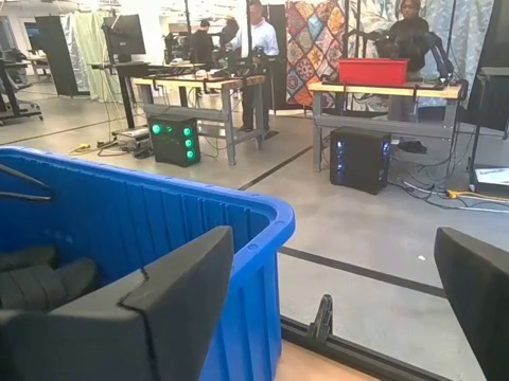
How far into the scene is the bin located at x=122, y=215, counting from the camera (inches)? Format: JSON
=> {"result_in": 18.6}
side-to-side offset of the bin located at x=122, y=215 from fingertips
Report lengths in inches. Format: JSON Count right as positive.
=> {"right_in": -10.4}
